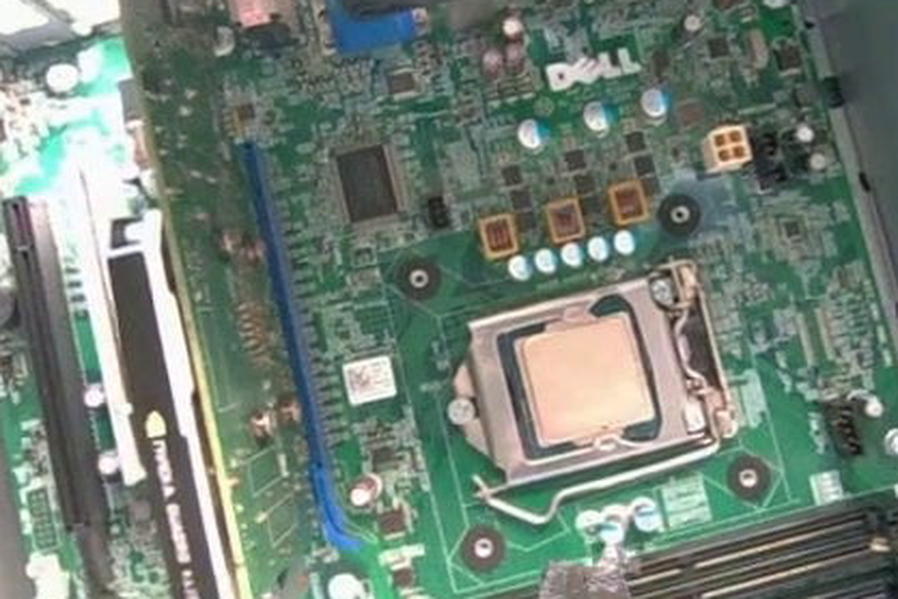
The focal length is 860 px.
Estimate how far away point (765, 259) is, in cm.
24.2
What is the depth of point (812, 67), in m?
0.249
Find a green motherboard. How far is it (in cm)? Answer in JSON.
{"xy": [384, 298], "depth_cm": 23.7}
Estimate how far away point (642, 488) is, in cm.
23.6
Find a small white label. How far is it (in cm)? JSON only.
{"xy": [365, 380], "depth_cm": 23.5}
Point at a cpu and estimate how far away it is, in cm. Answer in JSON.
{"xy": [586, 380], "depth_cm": 23.1}
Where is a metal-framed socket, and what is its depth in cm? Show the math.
Pixel: (492, 436)
Edge pixels: (454, 423), (713, 348)
Size in pixels = √((713 - 454)² + (423 - 348)²) = 270 px
Real size ≈ 7.4 cm
Depth = focal length × real size / size in pixels = 860 × 7.4 / 270 = 23.6 cm
